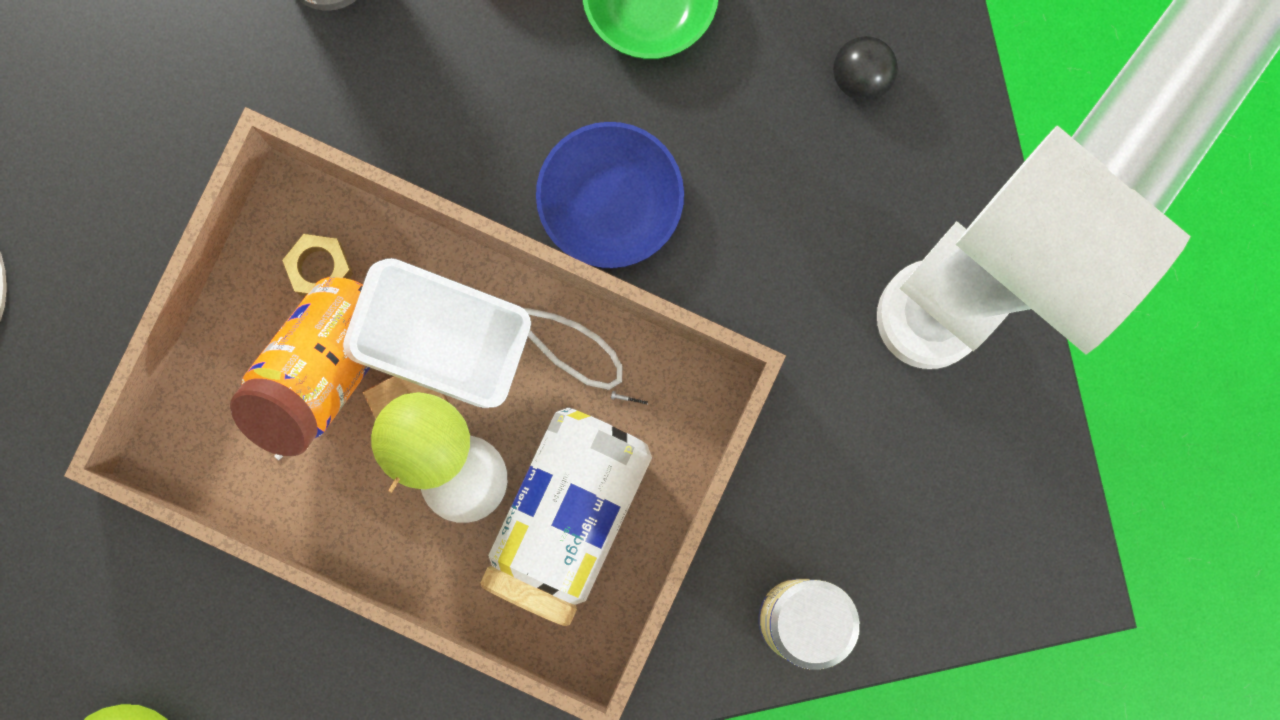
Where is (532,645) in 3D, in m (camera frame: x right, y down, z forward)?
(-0.071, 0.188, 1.364)

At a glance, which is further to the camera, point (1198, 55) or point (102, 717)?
point (102, 717)

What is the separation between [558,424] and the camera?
1324 millimetres

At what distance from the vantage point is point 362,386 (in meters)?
1.381

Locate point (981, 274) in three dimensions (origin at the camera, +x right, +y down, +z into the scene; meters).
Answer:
(0.140, -0.035, 0.847)

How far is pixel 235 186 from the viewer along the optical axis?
135.2 cm

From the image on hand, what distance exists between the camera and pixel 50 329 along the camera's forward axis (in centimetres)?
138.7

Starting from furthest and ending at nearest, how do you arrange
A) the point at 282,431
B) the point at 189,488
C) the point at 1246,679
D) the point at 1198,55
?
the point at 1246,679 → the point at 189,488 → the point at 282,431 → the point at 1198,55

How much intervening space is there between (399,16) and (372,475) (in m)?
0.312

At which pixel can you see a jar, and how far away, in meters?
(566, 515), 1.304 meters

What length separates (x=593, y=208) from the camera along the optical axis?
1392 millimetres

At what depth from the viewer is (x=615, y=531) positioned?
1329 millimetres

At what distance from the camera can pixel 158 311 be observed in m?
1.313

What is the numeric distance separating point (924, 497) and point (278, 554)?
427mm

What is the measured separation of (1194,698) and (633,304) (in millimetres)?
1051

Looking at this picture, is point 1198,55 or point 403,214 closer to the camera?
point 1198,55

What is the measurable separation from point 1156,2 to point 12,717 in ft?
4.638

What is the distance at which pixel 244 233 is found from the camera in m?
1.391
